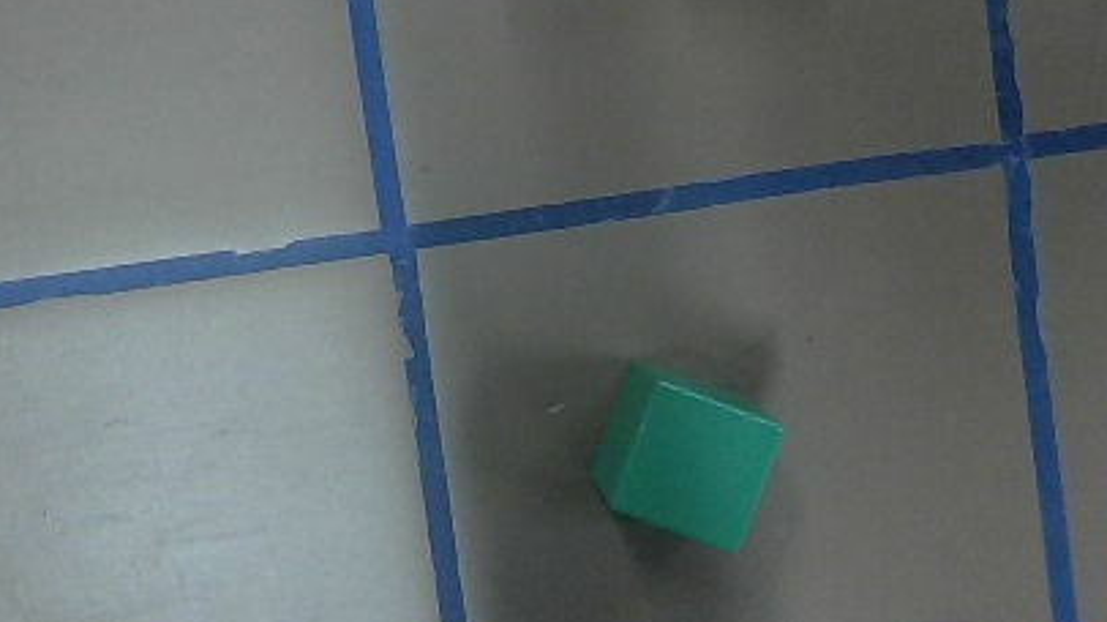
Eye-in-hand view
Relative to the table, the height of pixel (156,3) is 0.0 in.
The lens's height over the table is 19.2 in.
